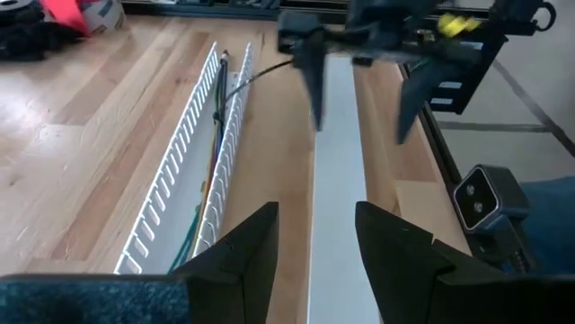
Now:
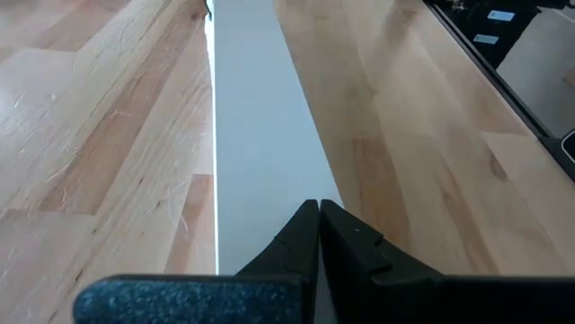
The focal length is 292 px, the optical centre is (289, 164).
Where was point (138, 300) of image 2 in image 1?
on the gripper
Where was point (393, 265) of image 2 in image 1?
on the gripper
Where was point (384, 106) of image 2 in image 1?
[289, 212]
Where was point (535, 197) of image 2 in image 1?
hidden
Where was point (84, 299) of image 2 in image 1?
on the gripper
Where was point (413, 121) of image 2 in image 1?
[307, 224]
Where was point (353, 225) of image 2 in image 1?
on the gripper
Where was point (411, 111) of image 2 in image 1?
[307, 215]
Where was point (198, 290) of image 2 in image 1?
on the gripper
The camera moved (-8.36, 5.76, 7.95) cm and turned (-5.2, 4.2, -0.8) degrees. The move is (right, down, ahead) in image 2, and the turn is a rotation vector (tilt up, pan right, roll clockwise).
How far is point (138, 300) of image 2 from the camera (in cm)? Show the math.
Same point in image 1: it moves with the camera, so can't triangulate
Estimated depth ≈ 3.5 cm
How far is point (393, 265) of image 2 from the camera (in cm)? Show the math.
Same point in image 1: it moves with the camera, so can't triangulate
Estimated depth ≈ 6.0 cm
